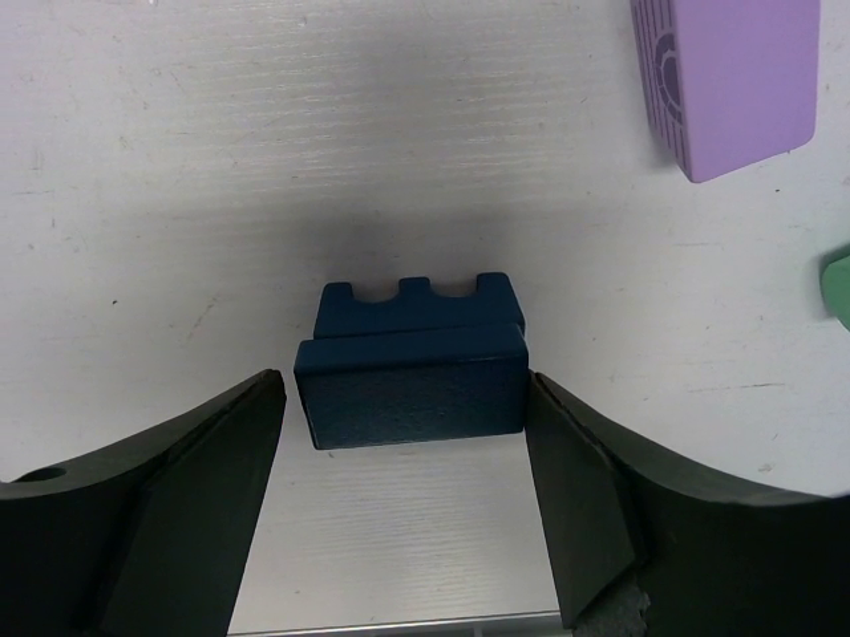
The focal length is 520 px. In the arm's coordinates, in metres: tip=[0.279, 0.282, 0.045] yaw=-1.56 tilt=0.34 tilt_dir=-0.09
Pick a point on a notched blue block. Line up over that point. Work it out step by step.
Notched blue block: at (420, 365)
Going straight down, the gripper lands at: (403, 384)
Error right in the image ≈ 0.004 m
Error up in the image ≈ 0.014 m
Image right, in the arm's axes = (cos(yaw), sin(yaw)) = (cos(-1.56), sin(-1.56)) = (0.011, -1.000)
Image up, in the arm's axes = (-sin(yaw), cos(yaw)) = (1.000, 0.011)
Move = error right × image right + error up × image up = 0.004 × (0.011, -1.000) + 0.014 × (1.000, 0.011) = (0.014, -0.004) m
New position = tip + move = (0.279, 0.282) + (0.014, -0.004) = (0.293, 0.278) m
Distance to move = √(0.014² + (-0.004)²) = 0.015 m
Lined up to begin with (within 0.02 m)? 0.015 < 0.02, so yes
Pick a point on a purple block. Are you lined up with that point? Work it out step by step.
Purple block: at (727, 65)
Going straight down, the gripper lands at: (403, 384)
Error right in the image ≈ 0.073 m
Error up in the image ≈ 0.082 m
Image right, in the arm's axes = (cos(yaw), sin(yaw)) = (cos(-1.56), sin(-1.56)) = (0.011, -1.000)
Image up, in the arm's axes = (-sin(yaw), cos(yaw)) = (1.000, 0.011)
Move = error right × image right + error up × image up = 0.073 × (0.011, -1.000) + 0.082 × (1.000, 0.011) = (0.083, -0.072) m
New position = tip + move = (0.279, 0.282) + (0.083, -0.072) = (0.362, 0.210) m
Distance to move = √(0.083² + (-0.072)²) = 0.110 m
Lined up (within 0.02 m)? 0.110 ≥ 0.02, so no
